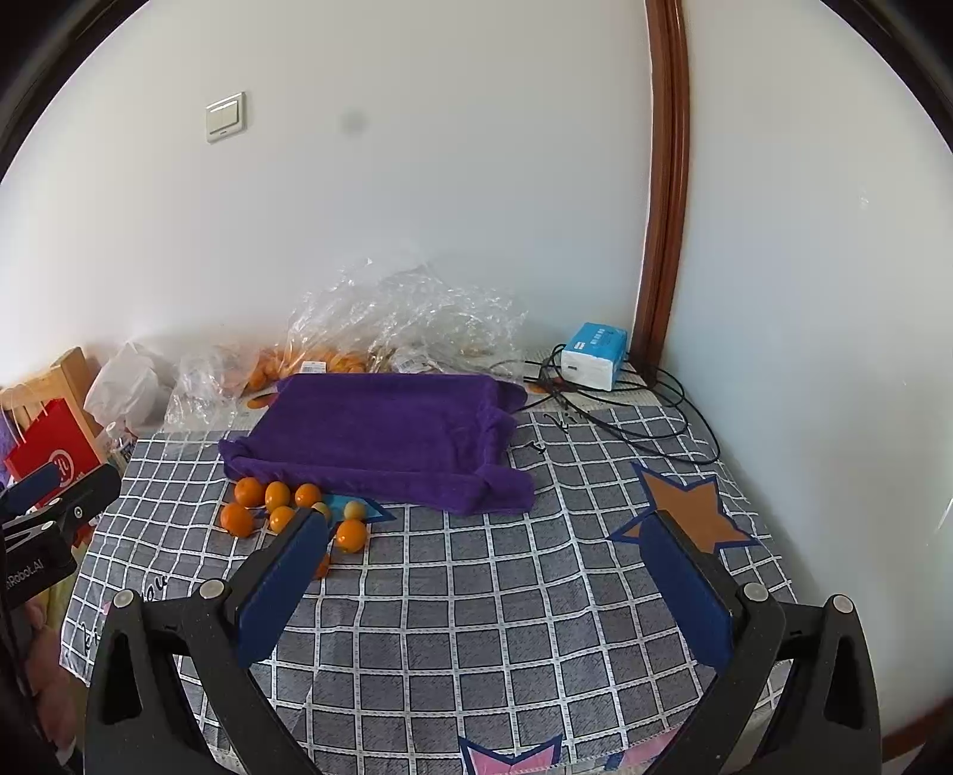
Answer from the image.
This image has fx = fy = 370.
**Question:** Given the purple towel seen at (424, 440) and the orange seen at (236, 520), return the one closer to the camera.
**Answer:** The closer one is the orange.

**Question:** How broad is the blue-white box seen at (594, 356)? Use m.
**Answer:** 0.096 metres or so.

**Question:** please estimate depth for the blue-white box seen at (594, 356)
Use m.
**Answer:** It's about 0.562 metres away.

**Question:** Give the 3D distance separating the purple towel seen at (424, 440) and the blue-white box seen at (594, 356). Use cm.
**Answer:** My estimate is 29.2 centimetres.

